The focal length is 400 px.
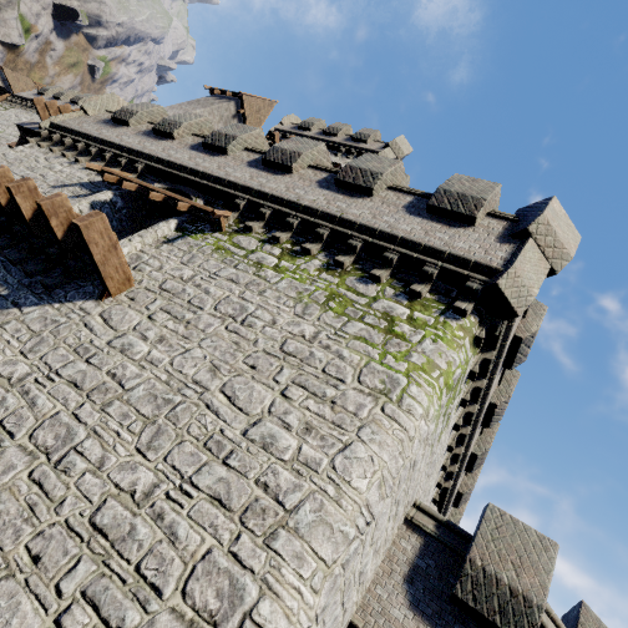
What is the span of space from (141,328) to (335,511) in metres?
5.14

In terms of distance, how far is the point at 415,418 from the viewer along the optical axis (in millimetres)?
6496

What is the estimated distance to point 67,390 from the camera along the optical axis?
7121mm

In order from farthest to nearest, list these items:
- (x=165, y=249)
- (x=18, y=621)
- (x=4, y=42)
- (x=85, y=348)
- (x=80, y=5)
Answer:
(x=80, y=5) → (x=4, y=42) → (x=165, y=249) → (x=85, y=348) → (x=18, y=621)

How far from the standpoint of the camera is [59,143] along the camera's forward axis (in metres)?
17.1

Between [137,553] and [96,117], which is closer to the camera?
[137,553]

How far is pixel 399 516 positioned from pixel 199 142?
46.3 ft

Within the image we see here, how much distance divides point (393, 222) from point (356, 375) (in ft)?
15.5

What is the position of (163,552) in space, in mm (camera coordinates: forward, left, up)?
(5168, 1773, -2839)

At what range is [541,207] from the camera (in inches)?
370

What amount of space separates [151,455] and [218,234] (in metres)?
6.28

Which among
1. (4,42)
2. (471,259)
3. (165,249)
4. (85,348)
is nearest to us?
(85,348)

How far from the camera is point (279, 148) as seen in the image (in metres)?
13.0

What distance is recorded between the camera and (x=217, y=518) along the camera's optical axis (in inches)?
213

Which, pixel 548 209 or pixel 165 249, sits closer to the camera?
pixel 548 209

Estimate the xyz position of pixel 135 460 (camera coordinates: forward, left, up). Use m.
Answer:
(6.09, 2.53, -2.07)

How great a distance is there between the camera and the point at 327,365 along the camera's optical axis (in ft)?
23.6

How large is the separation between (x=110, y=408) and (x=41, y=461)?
3.49 ft

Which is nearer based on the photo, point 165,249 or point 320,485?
point 320,485

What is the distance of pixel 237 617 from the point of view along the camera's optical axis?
15.2 ft

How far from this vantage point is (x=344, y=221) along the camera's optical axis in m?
10.1

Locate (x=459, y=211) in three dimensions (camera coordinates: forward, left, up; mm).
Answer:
(9688, -3704, 2625)

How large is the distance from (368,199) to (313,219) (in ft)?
5.96
